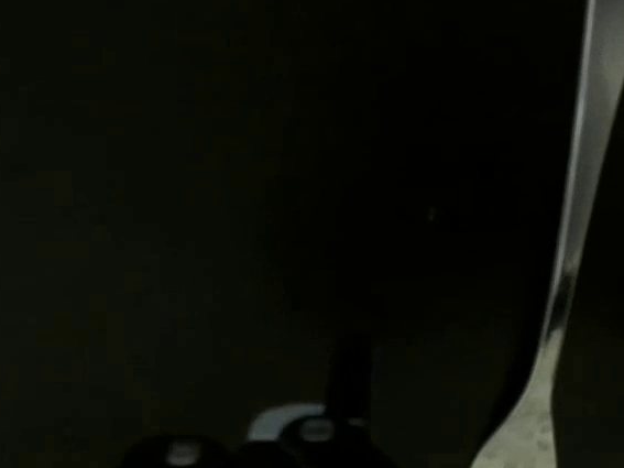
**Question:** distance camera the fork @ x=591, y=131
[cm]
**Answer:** 17.0

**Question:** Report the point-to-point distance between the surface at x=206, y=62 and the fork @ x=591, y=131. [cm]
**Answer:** 8.3

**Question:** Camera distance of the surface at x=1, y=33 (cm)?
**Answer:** 17.9

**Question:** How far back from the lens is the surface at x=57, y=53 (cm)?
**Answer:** 17.9

